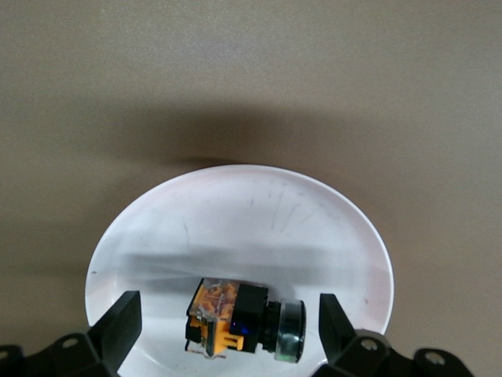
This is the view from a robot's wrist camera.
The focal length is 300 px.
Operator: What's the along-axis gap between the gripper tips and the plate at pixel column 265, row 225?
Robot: 2.5 cm in the pointing direction.
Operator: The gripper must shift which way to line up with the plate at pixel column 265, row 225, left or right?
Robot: Right, as far as I can tell.
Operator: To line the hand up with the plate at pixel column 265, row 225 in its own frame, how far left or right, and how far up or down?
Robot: Move 1.9 cm to the right and 3.5 cm up.
